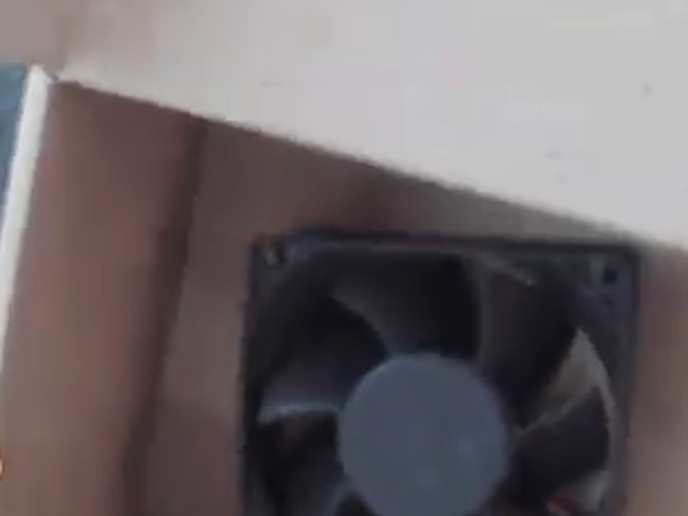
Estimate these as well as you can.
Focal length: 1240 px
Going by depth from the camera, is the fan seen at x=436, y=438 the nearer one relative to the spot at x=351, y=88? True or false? False.
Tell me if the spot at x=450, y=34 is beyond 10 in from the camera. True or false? False.
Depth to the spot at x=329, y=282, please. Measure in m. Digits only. 0.298
